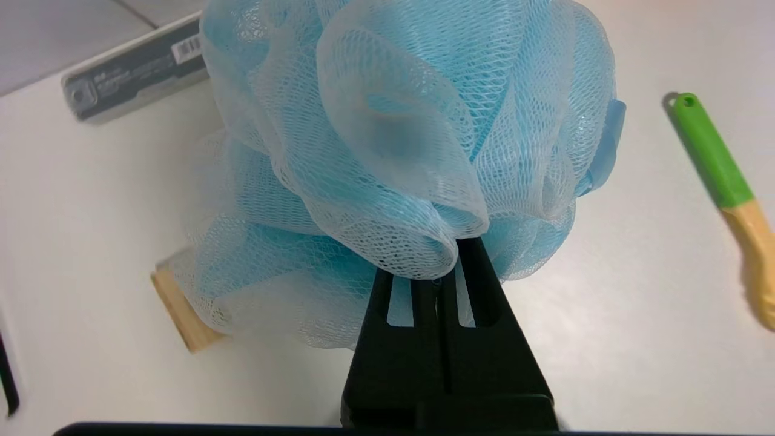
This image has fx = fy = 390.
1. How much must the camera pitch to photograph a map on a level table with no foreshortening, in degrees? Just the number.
4
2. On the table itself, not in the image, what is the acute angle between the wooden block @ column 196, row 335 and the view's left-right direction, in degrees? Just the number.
52
